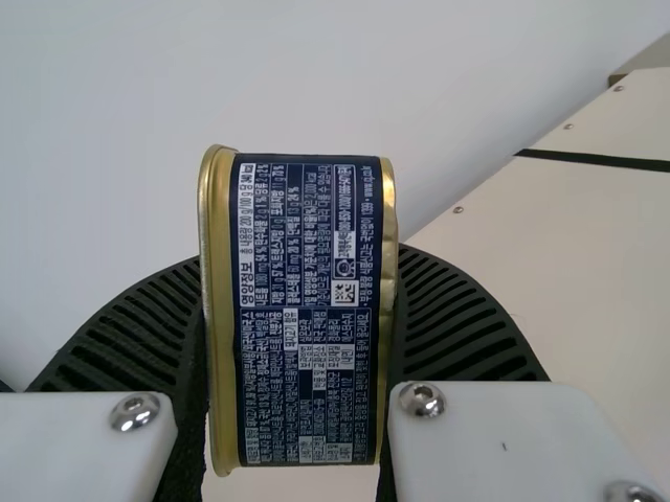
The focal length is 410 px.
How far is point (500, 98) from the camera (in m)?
0.652
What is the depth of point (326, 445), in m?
0.106
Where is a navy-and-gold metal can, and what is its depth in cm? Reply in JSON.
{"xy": [298, 229], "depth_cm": 9.8}
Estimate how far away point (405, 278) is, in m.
0.111
